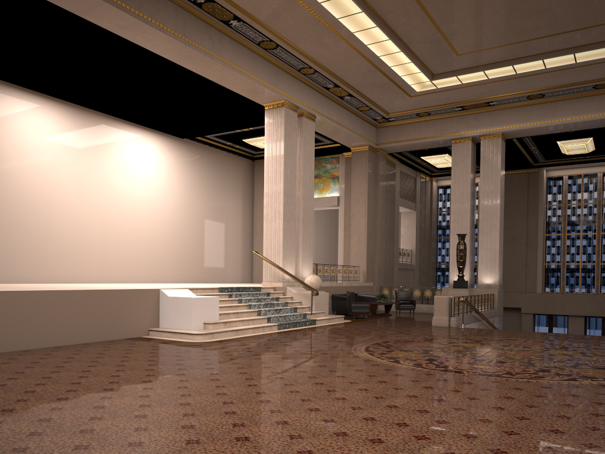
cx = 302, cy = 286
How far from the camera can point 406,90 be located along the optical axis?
16.7 metres

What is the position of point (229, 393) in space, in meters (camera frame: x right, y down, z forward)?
(-0.77, 1.13, 5.51)

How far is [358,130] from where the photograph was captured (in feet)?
62.2

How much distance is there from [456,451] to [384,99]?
15.8 metres

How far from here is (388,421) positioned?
455 centimetres

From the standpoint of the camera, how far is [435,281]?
87.8ft

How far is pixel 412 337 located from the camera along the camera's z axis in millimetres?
11118

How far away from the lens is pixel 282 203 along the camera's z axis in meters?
15.1

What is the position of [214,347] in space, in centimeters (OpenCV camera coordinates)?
(-154, 106, 913)

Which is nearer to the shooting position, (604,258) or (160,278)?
(160,278)

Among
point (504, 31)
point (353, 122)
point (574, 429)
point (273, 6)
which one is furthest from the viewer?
point (353, 122)

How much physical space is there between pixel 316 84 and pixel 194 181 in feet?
21.1

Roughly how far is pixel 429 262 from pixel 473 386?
2079cm

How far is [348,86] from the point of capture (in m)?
16.3

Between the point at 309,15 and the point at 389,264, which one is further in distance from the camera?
the point at 389,264

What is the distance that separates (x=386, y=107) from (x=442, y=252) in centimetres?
1026

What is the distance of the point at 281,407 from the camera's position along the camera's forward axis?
497 cm

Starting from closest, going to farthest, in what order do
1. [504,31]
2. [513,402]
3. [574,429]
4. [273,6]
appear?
1. [574,429]
2. [513,402]
3. [273,6]
4. [504,31]

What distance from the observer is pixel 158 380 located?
614cm

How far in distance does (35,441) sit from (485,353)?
722 cm

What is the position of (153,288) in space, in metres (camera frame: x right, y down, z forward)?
(-3.24, 0.03, 11.34)

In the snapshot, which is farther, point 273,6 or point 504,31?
point 504,31

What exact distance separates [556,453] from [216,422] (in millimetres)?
2647
